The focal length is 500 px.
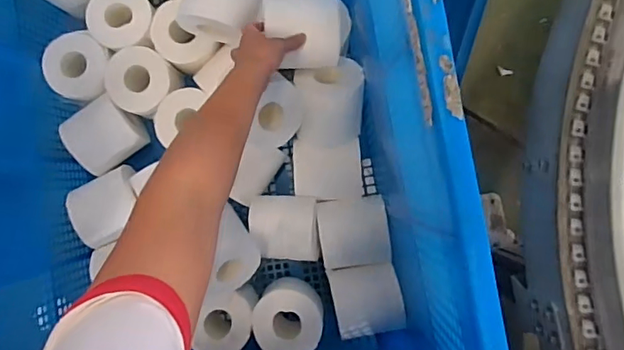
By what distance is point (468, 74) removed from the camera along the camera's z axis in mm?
1438

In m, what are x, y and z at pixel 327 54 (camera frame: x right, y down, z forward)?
(0.021, -0.169, 0.696)

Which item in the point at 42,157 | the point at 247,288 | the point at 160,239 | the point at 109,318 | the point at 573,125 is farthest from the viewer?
the point at 247,288

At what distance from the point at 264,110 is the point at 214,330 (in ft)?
1.157

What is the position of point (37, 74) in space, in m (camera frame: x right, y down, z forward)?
(-0.440, -0.161, 0.768)

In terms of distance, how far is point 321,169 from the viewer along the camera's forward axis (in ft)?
2.606

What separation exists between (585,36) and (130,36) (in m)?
0.658

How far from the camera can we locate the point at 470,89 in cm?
143.5

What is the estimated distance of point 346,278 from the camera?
0.801 metres

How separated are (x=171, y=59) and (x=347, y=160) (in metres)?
0.326

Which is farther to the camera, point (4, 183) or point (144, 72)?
point (144, 72)

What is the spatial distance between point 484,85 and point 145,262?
1270 millimetres

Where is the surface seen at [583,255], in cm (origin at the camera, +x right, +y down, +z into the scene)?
(31.2, 9.2, 60.3)

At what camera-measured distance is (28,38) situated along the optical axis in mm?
760

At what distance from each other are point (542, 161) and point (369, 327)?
1.152ft

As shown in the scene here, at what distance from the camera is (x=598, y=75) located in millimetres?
606

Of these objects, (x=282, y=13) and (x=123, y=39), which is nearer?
(x=282, y=13)

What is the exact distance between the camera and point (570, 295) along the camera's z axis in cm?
61.7

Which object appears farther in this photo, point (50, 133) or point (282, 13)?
point (50, 133)

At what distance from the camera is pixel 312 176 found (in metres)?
0.793

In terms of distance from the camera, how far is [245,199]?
819mm

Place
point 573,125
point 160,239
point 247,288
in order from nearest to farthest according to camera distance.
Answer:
point 160,239 < point 573,125 < point 247,288

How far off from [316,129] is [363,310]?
289 mm
